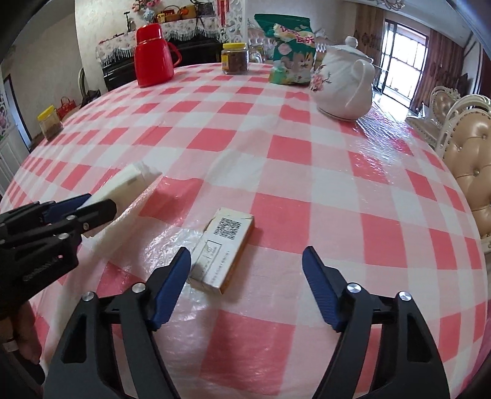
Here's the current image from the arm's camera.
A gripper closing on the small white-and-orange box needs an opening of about 32 mm.
